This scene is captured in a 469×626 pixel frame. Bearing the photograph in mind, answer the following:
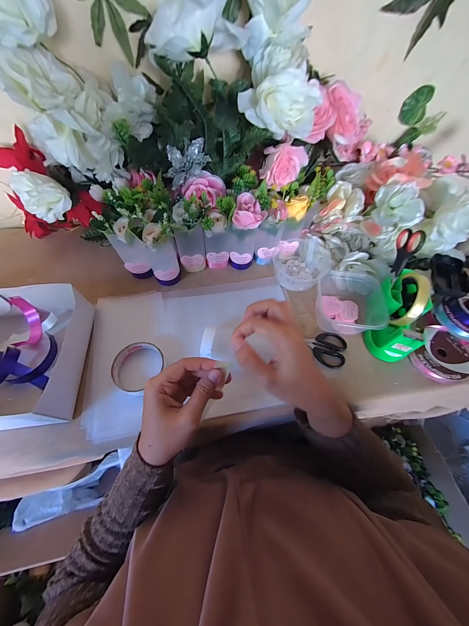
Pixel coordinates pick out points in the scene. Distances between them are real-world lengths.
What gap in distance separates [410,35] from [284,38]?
245 millimetres

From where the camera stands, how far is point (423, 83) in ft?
1.442

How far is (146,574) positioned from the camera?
0.188 m

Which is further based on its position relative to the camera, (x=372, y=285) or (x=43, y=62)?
(x=372, y=285)

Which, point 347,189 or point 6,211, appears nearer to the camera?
point 347,189

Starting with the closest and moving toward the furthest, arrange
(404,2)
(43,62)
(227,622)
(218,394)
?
(227,622)
(218,394)
(43,62)
(404,2)

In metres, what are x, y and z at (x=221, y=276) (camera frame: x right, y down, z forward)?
(-0.029, -0.078, 0.490)

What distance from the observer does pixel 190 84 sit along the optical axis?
36.4 cm

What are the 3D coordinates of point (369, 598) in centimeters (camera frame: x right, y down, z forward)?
(10.1, 21.3, 17.1)

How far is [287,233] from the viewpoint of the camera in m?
0.484

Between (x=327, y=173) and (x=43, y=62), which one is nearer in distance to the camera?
(x=43, y=62)

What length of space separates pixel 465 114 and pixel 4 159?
933 mm

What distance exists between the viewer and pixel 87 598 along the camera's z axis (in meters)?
0.219

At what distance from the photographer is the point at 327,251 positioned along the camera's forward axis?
1.578 feet

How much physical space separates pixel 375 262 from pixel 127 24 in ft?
1.808

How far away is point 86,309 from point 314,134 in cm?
48.8

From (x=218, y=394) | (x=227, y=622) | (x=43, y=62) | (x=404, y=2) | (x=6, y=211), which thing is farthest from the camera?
(x=6, y=211)

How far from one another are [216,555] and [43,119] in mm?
567

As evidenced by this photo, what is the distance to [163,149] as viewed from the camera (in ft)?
1.261

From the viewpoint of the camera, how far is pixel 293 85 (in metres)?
0.286

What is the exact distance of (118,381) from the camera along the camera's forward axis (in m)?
0.364

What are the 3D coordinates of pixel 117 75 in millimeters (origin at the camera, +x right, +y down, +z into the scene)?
(-169, -342, 329)

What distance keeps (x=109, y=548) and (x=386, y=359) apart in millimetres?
469
